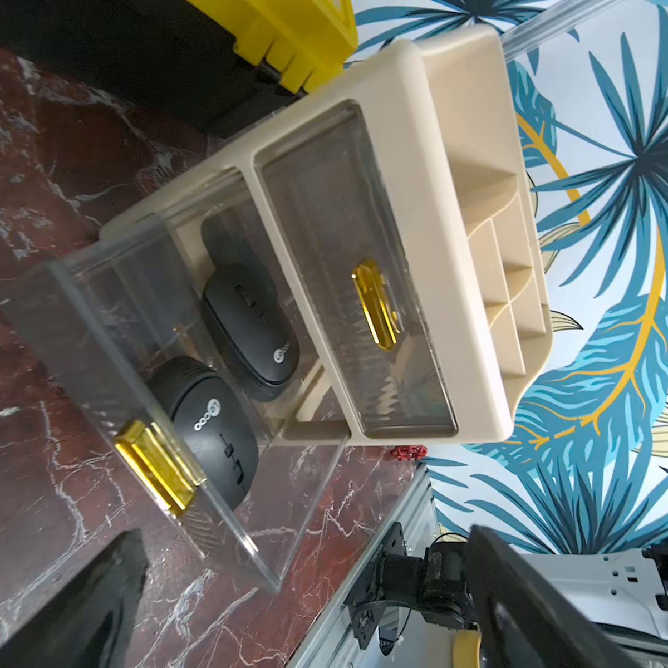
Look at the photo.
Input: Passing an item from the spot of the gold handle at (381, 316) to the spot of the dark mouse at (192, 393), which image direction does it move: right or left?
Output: left
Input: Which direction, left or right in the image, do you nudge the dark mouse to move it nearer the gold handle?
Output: right
